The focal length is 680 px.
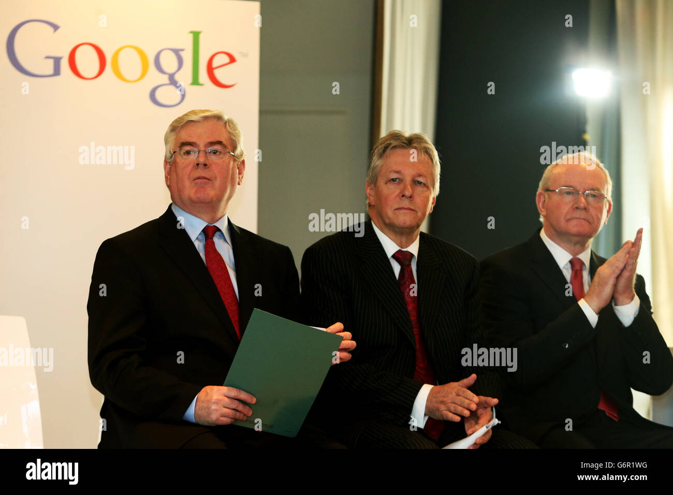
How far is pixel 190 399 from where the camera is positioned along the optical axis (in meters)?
2.23

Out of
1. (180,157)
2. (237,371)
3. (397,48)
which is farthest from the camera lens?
(397,48)

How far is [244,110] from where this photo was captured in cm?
343

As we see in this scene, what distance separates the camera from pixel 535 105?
424cm

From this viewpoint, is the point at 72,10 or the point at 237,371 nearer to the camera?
the point at 237,371

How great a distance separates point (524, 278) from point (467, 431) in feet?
2.78

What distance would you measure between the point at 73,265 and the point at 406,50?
237 cm

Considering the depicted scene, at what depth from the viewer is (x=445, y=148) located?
4.30m

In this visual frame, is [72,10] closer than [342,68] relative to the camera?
Yes

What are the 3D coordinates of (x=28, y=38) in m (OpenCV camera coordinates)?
(-1.45, -0.99, 3.19)

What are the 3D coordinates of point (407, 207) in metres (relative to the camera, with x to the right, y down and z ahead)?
(0.29, -0.16, 2.77)

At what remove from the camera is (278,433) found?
2.39 metres

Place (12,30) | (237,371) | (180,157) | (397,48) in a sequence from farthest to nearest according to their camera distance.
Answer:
(397,48) > (12,30) > (180,157) > (237,371)

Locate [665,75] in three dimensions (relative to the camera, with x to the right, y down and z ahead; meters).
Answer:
(1.94, -1.01, 3.98)

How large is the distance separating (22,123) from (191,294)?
1.43 metres

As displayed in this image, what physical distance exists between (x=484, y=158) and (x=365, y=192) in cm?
80

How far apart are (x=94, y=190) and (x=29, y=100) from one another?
0.52 meters

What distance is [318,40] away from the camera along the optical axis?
4398mm

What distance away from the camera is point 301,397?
2.32m

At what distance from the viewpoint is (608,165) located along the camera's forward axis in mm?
4047

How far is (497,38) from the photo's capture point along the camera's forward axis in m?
4.27

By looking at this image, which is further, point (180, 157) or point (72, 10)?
point (72, 10)

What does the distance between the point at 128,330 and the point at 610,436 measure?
6.71 feet
